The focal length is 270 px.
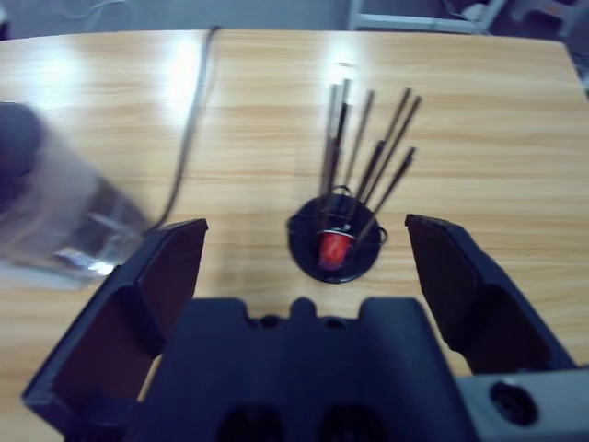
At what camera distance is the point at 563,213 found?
1.117ft

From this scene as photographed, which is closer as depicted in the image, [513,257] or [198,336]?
[198,336]

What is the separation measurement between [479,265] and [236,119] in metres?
0.378

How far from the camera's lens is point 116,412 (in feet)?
0.172

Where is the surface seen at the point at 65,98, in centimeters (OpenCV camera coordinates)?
(-35.0, -20.0, 39.5)

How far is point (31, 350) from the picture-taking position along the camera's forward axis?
0.284 meters

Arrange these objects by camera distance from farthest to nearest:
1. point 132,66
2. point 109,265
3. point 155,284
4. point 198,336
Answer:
point 132,66
point 109,265
point 155,284
point 198,336

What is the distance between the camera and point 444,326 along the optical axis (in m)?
0.092

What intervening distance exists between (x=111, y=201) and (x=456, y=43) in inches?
21.25

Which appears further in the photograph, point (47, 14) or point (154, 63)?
point (47, 14)

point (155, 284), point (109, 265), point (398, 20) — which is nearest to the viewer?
point (155, 284)

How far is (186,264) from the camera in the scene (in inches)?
4.00

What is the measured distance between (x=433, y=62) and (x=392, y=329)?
50.1 centimetres

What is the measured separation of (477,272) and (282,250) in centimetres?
25.7

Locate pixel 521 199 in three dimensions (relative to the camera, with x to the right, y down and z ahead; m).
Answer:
(0.280, -0.044, 0.346)

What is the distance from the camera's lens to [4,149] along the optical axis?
0.554ft

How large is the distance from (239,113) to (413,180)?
256mm

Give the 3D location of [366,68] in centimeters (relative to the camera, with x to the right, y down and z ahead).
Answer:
(9.8, -25.2, 41.4)

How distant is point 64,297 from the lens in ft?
0.994

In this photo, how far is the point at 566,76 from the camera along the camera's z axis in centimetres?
41.6

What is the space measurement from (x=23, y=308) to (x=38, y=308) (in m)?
0.018

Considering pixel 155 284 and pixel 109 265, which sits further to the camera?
pixel 109 265

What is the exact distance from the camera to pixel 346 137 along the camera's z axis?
37.5cm
